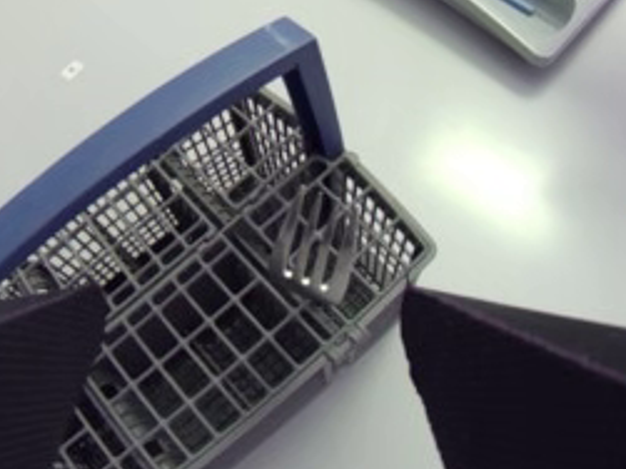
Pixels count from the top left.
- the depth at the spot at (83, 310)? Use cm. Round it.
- 10 cm
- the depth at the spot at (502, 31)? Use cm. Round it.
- 40 cm
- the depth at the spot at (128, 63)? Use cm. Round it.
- 44 cm
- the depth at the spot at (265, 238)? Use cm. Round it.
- 25 cm
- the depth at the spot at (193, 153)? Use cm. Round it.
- 27 cm
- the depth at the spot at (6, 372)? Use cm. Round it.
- 7 cm
